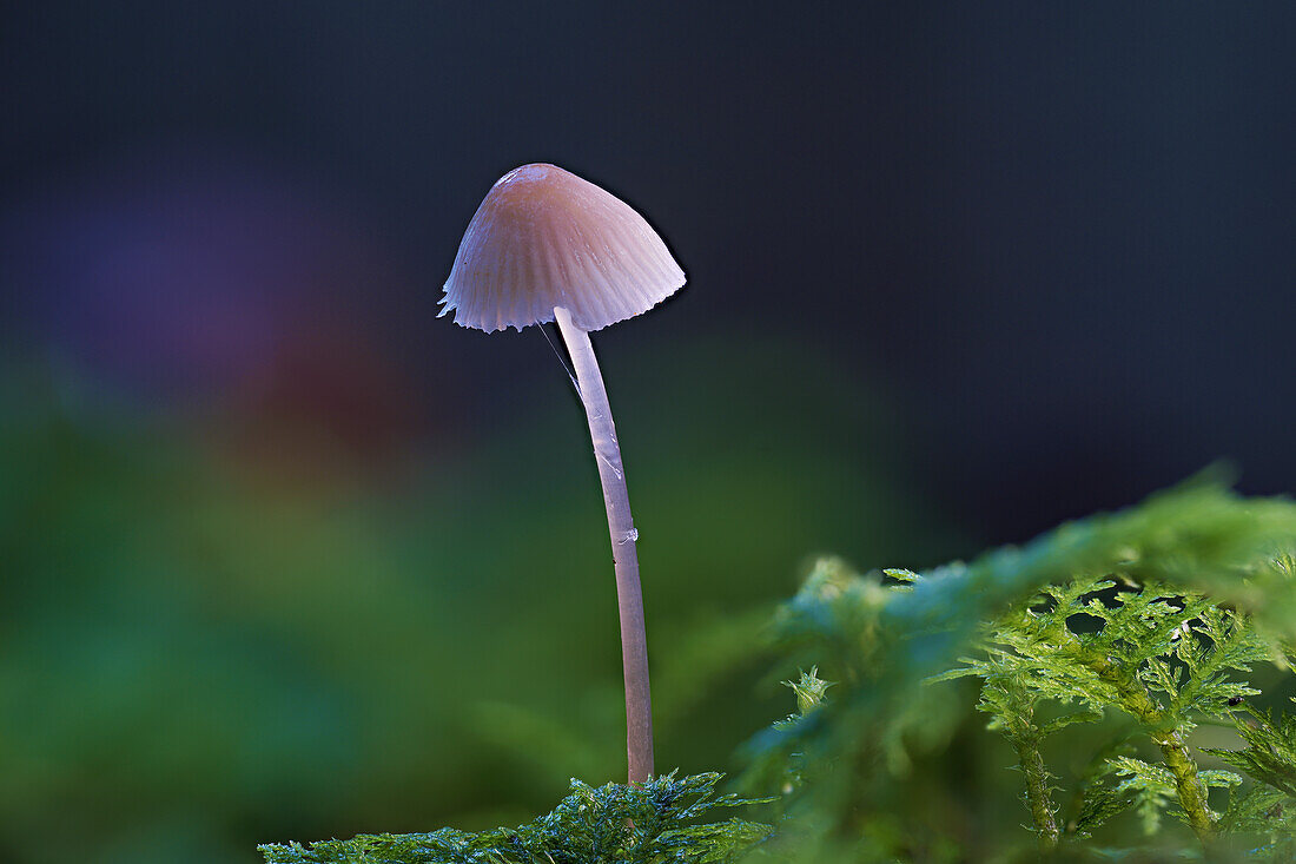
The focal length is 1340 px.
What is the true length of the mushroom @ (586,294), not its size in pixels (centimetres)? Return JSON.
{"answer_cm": 3.8}
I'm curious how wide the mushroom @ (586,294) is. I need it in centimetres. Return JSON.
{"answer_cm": 1.5}
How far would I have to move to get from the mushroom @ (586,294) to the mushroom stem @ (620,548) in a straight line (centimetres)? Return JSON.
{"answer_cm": 1.6}
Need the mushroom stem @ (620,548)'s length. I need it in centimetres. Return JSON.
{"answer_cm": 2.7}
